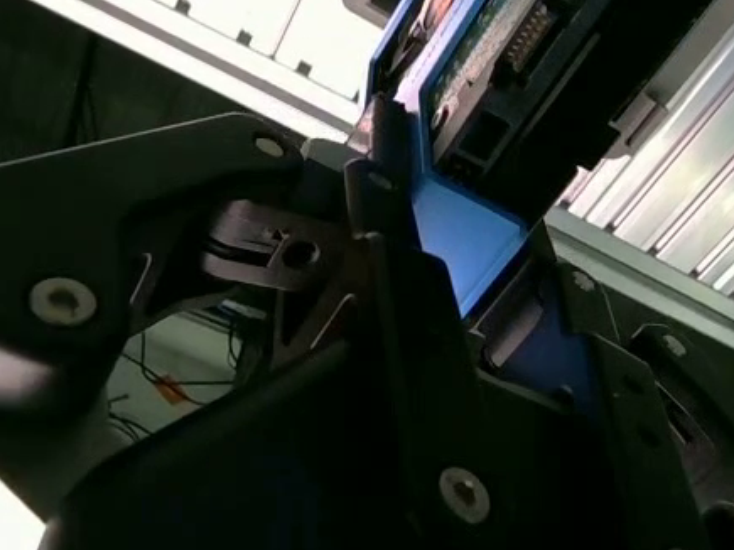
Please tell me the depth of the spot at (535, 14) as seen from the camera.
11 centimetres
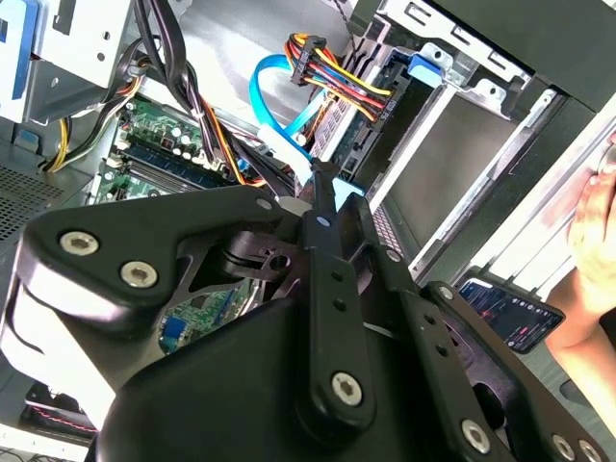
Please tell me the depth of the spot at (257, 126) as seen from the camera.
35 centimetres
